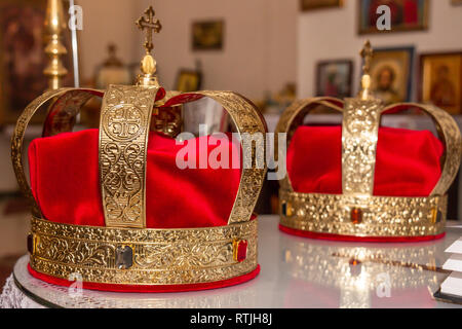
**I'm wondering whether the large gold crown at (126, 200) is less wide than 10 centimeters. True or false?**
False

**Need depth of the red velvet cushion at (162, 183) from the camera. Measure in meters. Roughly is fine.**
About 0.76 meters.

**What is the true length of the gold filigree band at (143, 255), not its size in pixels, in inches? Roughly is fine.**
Approximately 7 inches.

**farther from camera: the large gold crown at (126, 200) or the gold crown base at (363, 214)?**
That would be the gold crown base.

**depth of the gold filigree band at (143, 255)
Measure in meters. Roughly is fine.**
I'd say 0.76 meters.

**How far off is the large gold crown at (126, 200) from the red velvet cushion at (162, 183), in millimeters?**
Roughly 34 millimeters.

